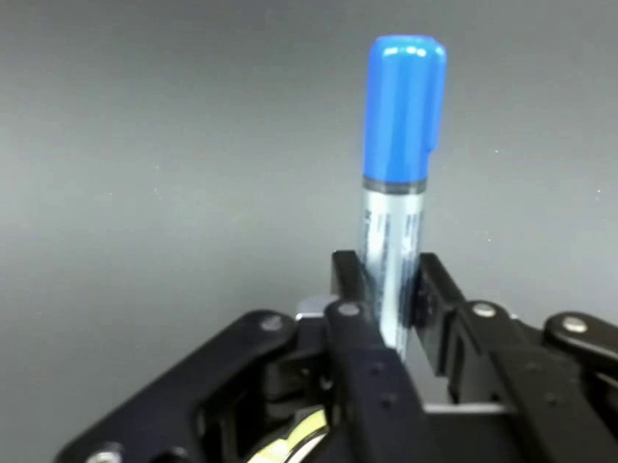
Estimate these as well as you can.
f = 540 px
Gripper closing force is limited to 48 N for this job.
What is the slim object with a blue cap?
A marker
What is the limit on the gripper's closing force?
48 N
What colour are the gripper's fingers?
Black
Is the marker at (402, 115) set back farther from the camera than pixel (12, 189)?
No.
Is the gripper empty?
No
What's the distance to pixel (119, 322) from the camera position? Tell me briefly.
0.323 m, roughly.
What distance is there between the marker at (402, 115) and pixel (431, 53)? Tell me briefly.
Roughly 0.016 m in a straight line.
